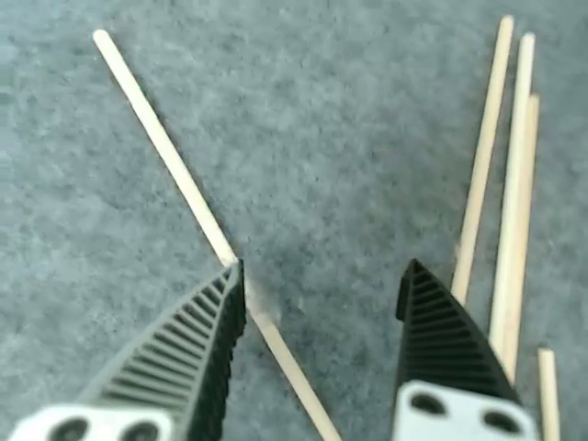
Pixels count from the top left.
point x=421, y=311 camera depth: 105mm.
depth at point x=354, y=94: 165mm.
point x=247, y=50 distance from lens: 159mm.
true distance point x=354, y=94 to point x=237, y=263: 86mm.
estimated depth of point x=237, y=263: 123mm.
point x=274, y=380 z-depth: 151mm.
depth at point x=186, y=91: 154mm.
